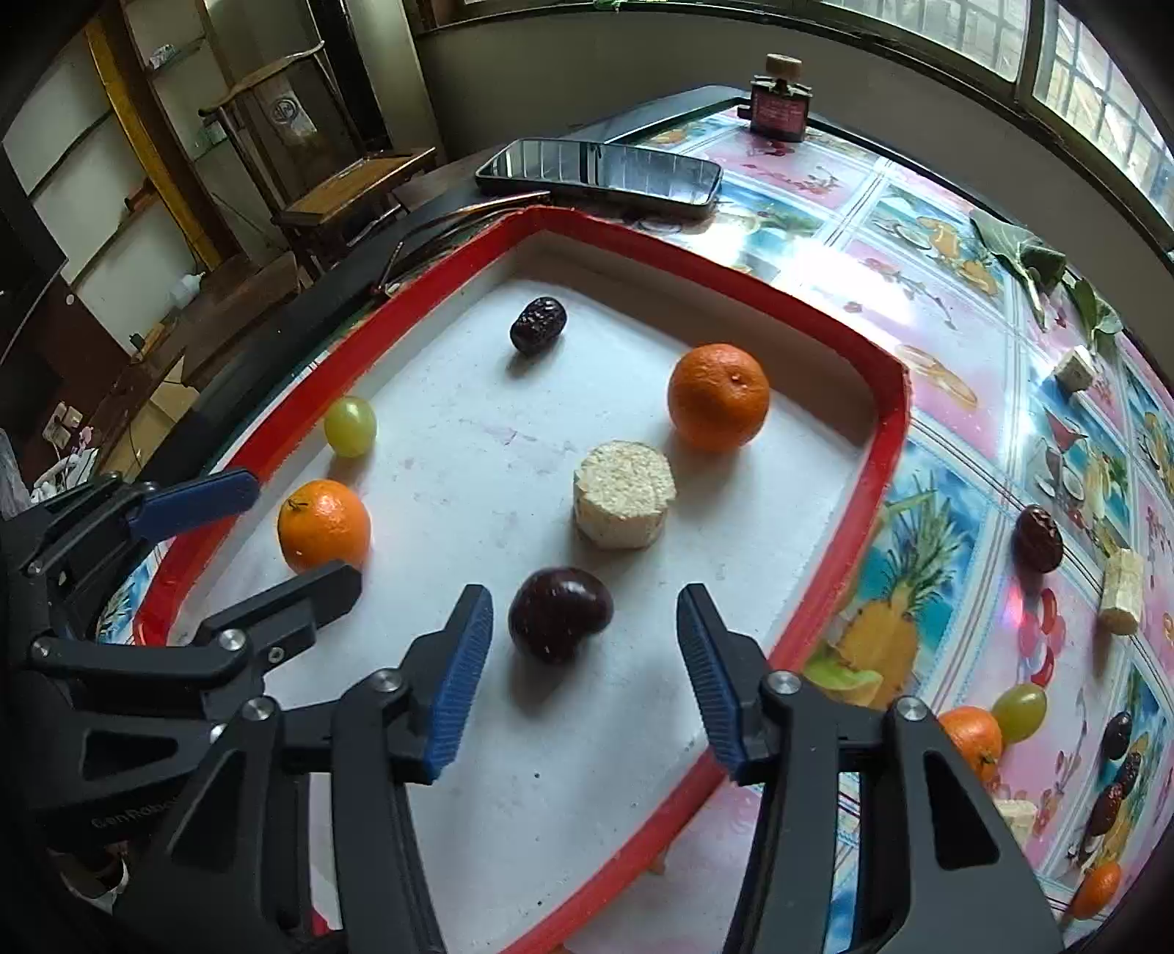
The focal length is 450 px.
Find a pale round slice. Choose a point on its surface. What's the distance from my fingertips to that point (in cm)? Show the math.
Where the fingertips would meet: pixel (585, 608), depth ≈ 12.9 cm
Pale round slice: pixel (625, 488), depth ≈ 13.1 cm
Forward = object depth − fingertip depth = 13.1 − 12.9 = 0.2 cm
Right of the fingertips ≈ 1.2 cm
Down from the fingertips ≈ -3.5 cm
Total distance = √(forward² + right² + down²) = √(0.2² + 1.2² + (-3.5)²) = 3.7 cm
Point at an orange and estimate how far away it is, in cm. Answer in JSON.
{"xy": [719, 392], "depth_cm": 13.3}
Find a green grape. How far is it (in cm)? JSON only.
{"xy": [348, 422], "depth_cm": 16.1}
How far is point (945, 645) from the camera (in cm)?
11.7
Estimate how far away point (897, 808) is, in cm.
4.5
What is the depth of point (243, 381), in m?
0.21
